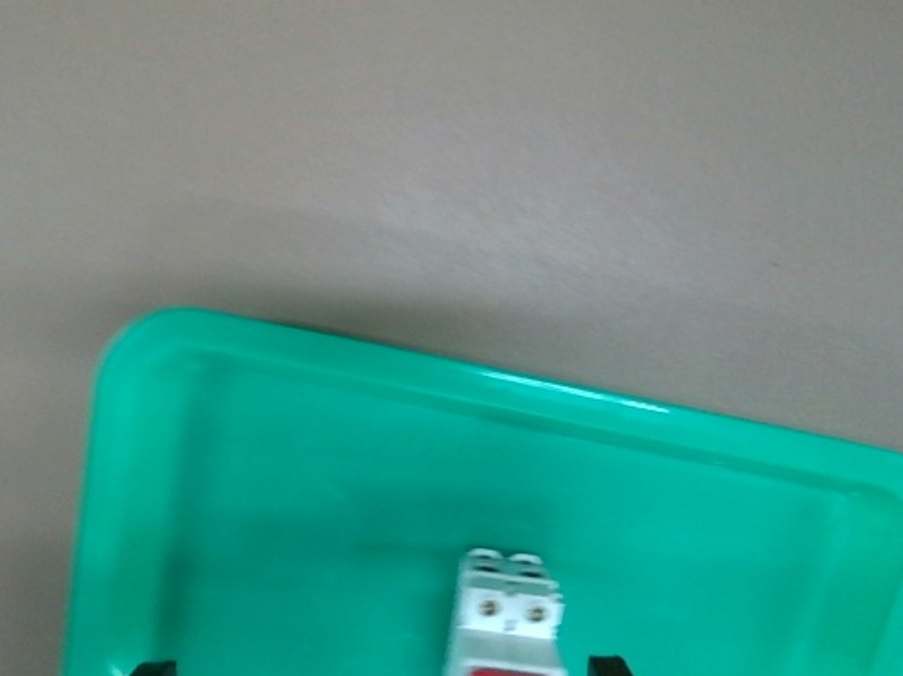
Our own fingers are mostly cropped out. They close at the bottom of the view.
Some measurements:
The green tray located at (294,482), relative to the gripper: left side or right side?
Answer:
Left.
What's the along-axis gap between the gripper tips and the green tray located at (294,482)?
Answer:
134 mm.
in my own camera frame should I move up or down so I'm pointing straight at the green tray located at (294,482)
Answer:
Up.
